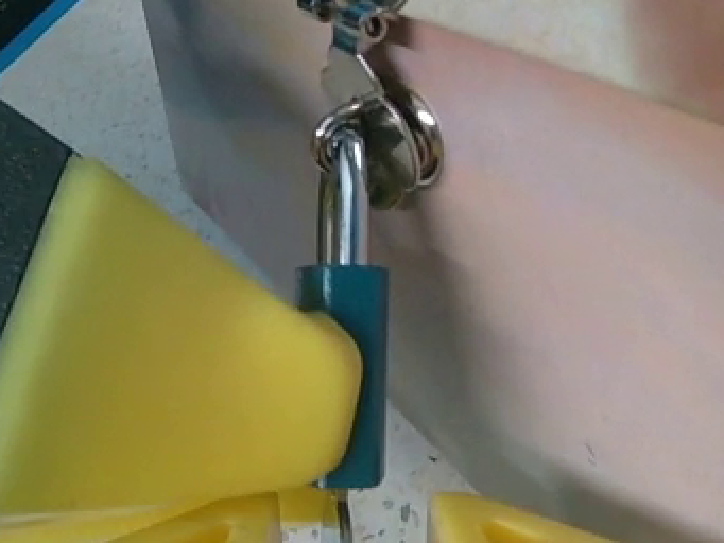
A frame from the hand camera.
As far as I can tell, the point at <508, 73> is 0.08 m from the camera.
The point at <508, 73> lies at a distance from the point at <11, 24> of about 0.70 m.
Between the point at <608, 39> and the point at <11, 24>, the one that comes first in depth is the point at <608, 39>.
Straight-line distance, the point at <285, 321> to the point at <608, 39>: 0.04 m.
